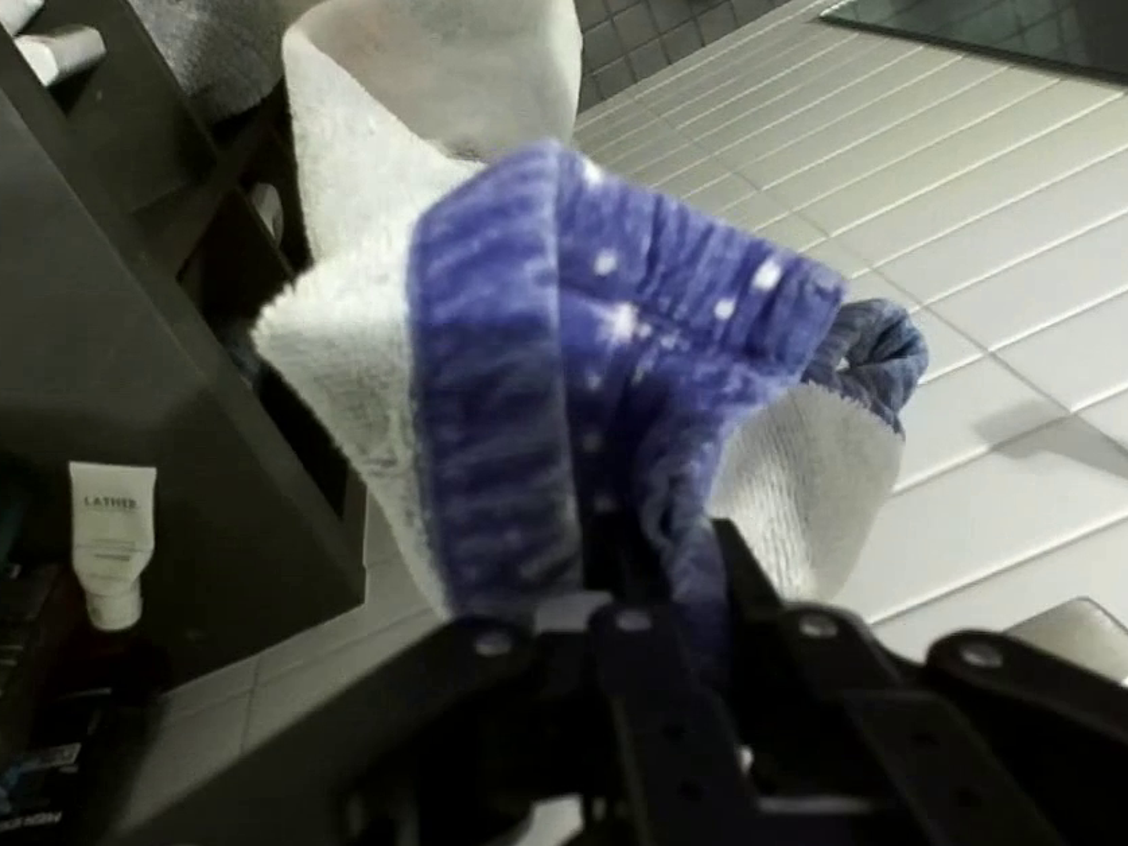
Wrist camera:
Prompt: Report the longest visible dimension of the white tube seen at x=111, y=486. I need it in cm.
Response: Maybe 9.7 cm.

Prompt: check: width of the white tube seen at x=111, y=486 < 3 cm?
Response: No.

Prompt: depth from camera for the white tube seen at x=111, y=486
I need it in cm.
Response: Estimated at 55.2 cm.

